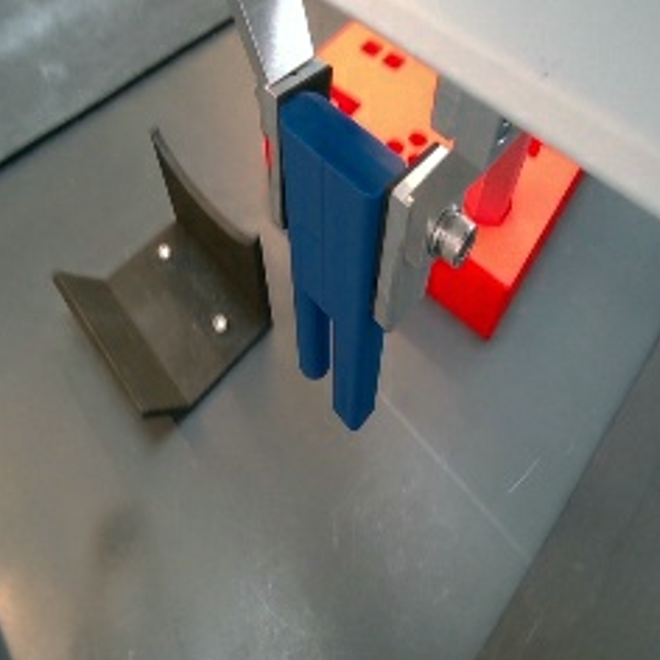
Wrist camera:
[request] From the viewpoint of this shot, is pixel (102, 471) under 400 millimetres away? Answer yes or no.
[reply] yes
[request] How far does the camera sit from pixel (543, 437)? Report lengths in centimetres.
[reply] 30
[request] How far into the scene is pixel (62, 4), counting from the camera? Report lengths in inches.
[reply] 17
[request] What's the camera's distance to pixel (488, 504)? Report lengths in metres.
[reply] 0.28
